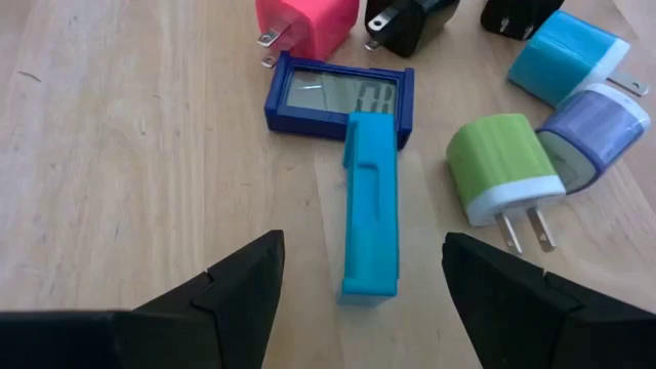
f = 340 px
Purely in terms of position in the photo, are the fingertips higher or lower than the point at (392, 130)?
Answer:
lower
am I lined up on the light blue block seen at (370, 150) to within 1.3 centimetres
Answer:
no
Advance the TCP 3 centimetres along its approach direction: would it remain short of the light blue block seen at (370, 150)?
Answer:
no
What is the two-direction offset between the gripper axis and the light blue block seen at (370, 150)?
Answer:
right 0.3 centimetres and up 2.8 centimetres
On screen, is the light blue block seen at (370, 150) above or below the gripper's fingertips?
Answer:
above
